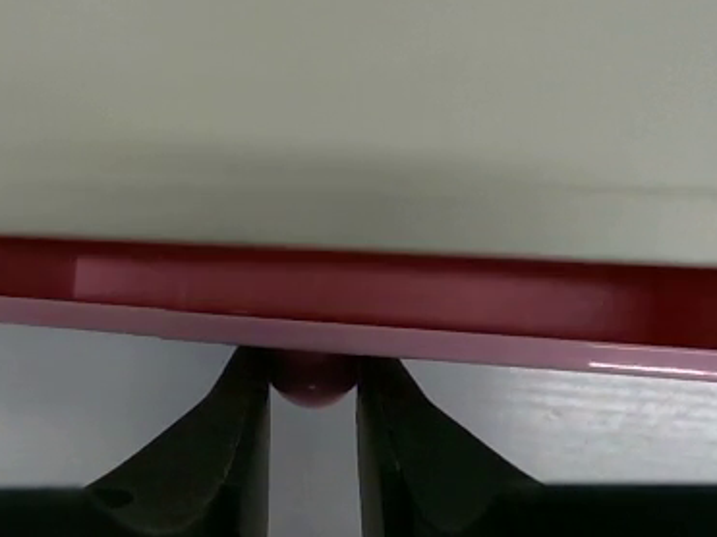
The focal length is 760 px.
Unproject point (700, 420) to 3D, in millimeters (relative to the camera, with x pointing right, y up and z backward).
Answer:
(111, -49, -250)

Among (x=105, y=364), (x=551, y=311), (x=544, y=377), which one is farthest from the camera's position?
(x=105, y=364)

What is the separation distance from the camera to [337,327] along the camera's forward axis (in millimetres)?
115

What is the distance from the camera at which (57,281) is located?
134mm

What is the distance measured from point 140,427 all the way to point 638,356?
20.6cm

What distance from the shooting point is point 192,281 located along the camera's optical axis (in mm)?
131

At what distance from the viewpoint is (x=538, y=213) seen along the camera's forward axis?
10.7 cm

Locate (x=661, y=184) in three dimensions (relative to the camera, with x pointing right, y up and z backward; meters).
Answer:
(0.042, 0.012, -0.106)

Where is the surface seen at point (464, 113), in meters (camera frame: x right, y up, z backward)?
(0.015, 0.023, -0.110)

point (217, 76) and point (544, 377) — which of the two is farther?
point (544, 377)

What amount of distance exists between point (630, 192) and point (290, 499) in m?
0.192

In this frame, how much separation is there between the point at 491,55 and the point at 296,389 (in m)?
0.065

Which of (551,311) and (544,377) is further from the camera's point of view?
(544,377)

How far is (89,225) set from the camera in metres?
0.115

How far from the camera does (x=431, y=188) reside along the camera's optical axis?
109 mm

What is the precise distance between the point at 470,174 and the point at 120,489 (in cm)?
6.2

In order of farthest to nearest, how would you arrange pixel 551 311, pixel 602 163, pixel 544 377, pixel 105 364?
pixel 105 364 > pixel 544 377 > pixel 551 311 > pixel 602 163

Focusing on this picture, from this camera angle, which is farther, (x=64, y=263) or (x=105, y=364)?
(x=105, y=364)

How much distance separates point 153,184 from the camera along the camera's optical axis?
4.51 inches

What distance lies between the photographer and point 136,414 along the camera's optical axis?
27.5cm

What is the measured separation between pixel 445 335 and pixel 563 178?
0.093 feet

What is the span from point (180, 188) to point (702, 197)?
0.244ft

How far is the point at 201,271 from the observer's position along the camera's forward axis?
13.1 centimetres
